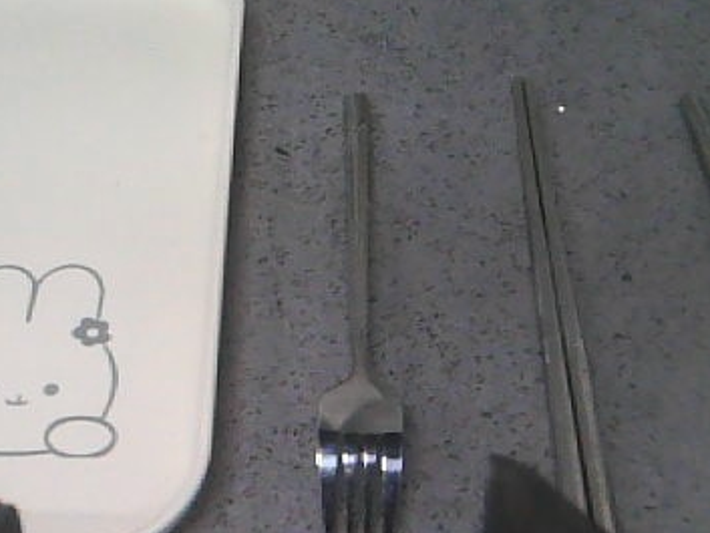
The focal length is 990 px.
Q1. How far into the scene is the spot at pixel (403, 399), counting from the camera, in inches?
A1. 11.7

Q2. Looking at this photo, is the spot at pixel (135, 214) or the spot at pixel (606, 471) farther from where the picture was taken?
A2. spot at pixel (135, 214)

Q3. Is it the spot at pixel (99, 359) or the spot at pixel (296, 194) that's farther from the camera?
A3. spot at pixel (296, 194)

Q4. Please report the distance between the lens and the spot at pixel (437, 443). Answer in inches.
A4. 11.3

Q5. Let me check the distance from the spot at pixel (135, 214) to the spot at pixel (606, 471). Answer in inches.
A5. 6.7

